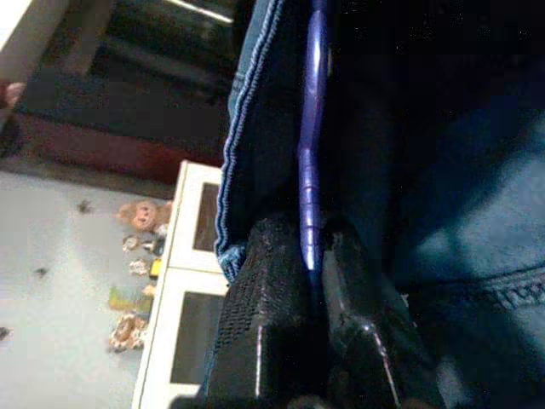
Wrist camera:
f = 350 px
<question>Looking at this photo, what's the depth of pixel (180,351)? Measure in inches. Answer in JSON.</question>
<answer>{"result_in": 36.1}</answer>
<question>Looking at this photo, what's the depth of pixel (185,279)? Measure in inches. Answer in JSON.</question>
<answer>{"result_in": 38.6}</answer>
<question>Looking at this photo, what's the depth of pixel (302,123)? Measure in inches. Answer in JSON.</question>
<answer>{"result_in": 3.2}</answer>
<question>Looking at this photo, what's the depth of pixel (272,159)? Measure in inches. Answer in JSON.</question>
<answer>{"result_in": 3.5}</answer>
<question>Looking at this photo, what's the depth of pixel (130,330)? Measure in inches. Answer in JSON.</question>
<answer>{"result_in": 45.3}</answer>
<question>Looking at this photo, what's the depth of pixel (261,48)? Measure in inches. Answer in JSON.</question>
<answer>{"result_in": 2.7}</answer>
